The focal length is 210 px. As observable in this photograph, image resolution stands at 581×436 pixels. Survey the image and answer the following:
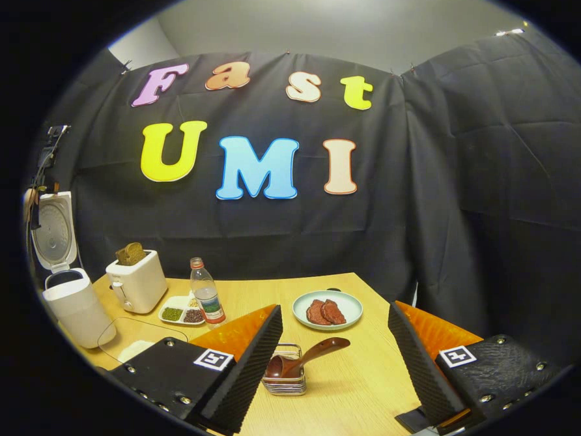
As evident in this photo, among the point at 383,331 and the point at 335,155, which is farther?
the point at 335,155

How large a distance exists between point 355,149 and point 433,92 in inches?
23.31

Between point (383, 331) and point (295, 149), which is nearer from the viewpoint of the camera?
point (383, 331)

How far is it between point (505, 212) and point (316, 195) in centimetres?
83.9

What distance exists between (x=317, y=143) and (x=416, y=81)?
79.0 centimetres

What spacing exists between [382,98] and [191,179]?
116.4cm

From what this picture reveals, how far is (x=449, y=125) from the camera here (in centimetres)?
66.2

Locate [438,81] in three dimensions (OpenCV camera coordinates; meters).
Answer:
(0.704, -0.825, 0.649)

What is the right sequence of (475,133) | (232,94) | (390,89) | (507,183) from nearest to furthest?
(507,183)
(475,133)
(232,94)
(390,89)

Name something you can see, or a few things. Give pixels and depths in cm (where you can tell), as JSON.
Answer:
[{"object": "wooden spoon", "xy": [306, 358], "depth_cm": 24.1}, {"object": "rice cooker", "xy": [70, 306]}]

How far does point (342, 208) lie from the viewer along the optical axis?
101.2 centimetres

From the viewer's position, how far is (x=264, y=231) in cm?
98.3

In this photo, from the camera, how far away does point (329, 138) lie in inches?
38.90

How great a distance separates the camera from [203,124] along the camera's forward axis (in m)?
0.863

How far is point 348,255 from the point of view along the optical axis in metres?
1.026

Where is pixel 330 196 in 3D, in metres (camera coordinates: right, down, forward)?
(0.194, -0.119, 1.005)

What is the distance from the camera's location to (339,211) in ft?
3.320

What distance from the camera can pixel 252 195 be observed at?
0.959 meters
